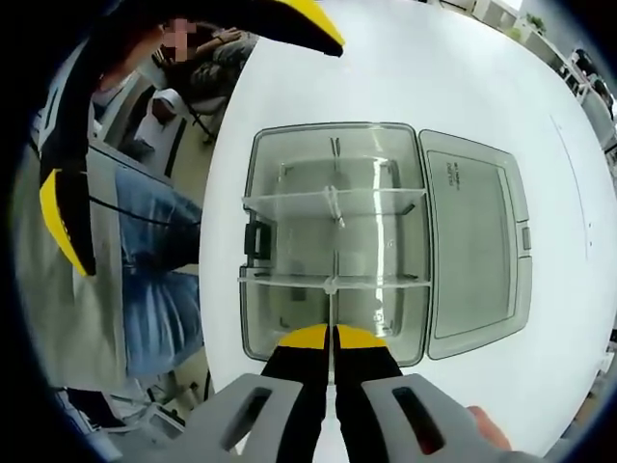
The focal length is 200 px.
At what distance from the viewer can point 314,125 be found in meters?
0.13

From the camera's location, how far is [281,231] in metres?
0.17

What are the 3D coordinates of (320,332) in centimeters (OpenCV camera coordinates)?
(-0.2, 5.0, 9.5)

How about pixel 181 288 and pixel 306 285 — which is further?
pixel 181 288

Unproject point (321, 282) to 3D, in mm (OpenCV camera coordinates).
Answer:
(-2, 28, 118)

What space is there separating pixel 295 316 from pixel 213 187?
151mm

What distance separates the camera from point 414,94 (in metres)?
0.17

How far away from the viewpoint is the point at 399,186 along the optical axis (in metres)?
0.16

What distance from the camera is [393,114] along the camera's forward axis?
173mm

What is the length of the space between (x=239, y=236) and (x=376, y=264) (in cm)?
12.1

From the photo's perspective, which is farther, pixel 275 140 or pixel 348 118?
pixel 348 118

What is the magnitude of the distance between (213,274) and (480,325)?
0.24m

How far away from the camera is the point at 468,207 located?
13.4cm

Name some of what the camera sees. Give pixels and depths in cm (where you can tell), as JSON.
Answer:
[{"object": "thin clear divider", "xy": [333, 307]}, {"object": "white table", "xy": [386, 68], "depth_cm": 18.4}, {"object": "clear plastic box", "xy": [289, 231]}]

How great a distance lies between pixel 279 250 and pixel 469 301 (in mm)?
162

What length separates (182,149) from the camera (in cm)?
110.2

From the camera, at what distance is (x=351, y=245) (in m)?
0.16
